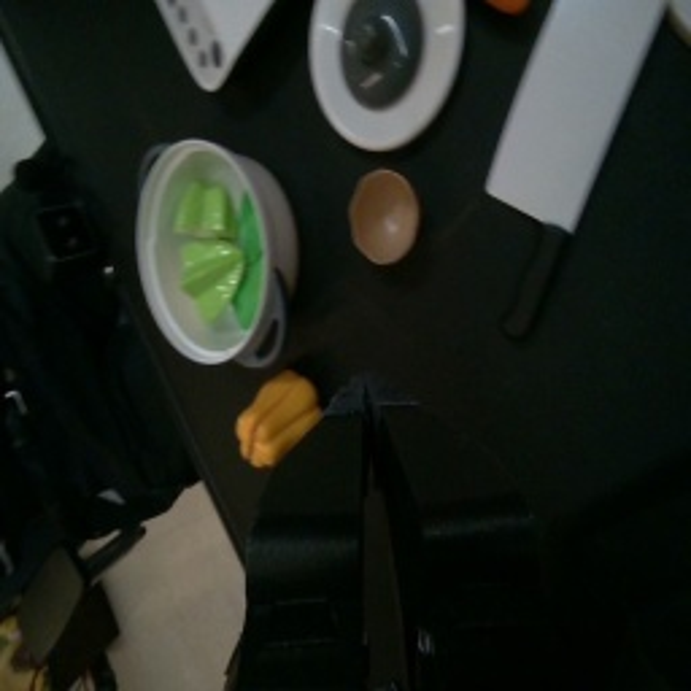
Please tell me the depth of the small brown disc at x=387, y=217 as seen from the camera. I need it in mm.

Looks like 280 millimetres.

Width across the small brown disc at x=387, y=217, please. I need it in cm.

4.6 centimetres or so.

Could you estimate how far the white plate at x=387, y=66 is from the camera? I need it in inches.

Looks like 10.5 inches.

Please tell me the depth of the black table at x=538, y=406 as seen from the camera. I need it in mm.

Roughly 270 millimetres from the viewpoint.

